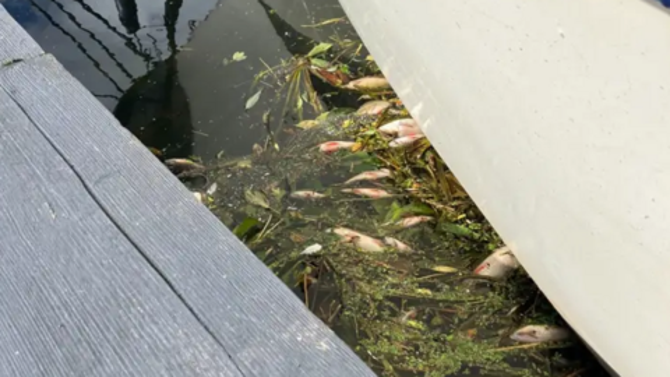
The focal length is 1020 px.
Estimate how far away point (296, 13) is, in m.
3.25
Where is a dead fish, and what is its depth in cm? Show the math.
Position in the image: (359, 239)
Opposite edges: (328, 229), (384, 249)
Size in pixels = sqrt((384 - 328)^2 + (249 - 229)^2) = 59 px
True size: about 15.0 cm
Distance = focal length * true size / size in pixels = 1020 * 15.0 / 59 = 259.3 cm
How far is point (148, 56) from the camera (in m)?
3.12
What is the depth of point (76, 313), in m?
1.72
